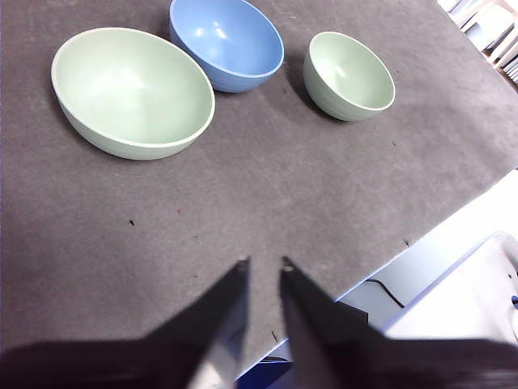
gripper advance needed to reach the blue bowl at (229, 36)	16.1 inches
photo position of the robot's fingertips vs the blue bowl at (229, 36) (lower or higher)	lower
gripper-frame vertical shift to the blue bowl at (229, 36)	3.8 inches up
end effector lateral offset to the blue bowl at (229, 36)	1.8 inches to the left
